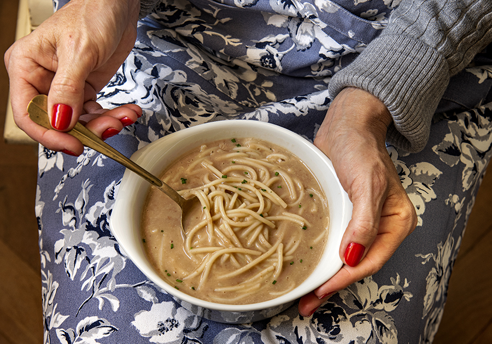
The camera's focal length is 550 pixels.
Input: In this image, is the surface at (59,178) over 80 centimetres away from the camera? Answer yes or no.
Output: No.
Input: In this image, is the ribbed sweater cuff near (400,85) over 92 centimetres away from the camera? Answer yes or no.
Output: No.
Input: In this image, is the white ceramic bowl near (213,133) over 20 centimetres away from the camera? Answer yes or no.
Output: Yes.
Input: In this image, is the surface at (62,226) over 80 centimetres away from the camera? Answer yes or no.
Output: No.
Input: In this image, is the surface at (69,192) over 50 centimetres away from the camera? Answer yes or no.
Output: No.
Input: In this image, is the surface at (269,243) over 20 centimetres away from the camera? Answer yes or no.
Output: Yes.
